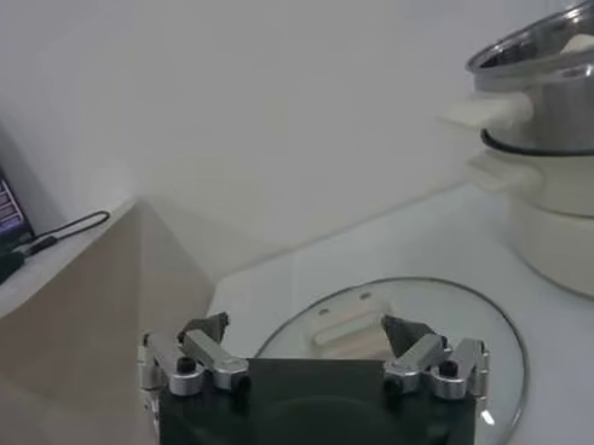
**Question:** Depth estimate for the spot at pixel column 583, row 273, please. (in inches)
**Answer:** approx. 13.4 inches

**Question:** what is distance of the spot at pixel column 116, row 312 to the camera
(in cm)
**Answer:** approx. 73.5 centimeters

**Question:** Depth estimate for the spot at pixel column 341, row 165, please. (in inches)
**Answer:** approx. 25.6 inches

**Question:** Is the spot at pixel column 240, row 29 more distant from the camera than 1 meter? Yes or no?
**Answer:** no

